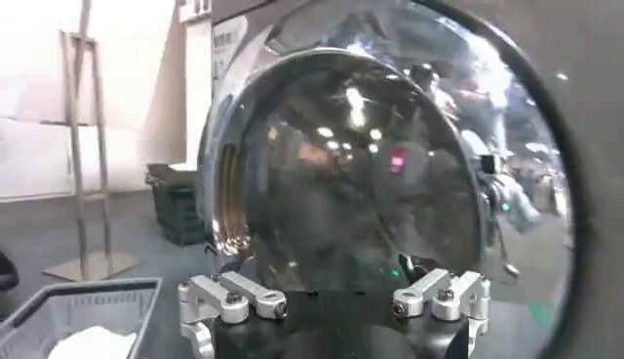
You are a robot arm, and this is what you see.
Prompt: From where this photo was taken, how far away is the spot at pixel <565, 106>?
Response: Depth: 26.8 centimeters.

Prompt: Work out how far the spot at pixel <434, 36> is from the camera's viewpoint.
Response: Around 32.0 centimeters.

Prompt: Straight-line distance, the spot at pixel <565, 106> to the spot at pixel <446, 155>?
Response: Straight line: 10.5 centimeters.

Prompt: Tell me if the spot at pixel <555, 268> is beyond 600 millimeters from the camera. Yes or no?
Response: No

